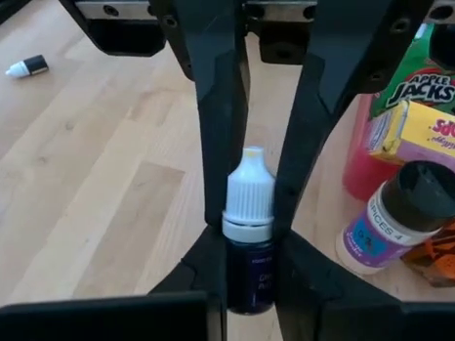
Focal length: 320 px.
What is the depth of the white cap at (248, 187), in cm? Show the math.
Actual size ≈ 2.7 cm
Opposite edges: (246, 242), (251, 147)
Size in pixels = √((251 - 246)² + (242 - 147)²) = 95 px
Distance = focal length × actual size / size in pixels = 320 × 2.7 / 95 = 9.1 cm
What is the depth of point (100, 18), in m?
0.13
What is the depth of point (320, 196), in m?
0.32
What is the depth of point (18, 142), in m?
0.34
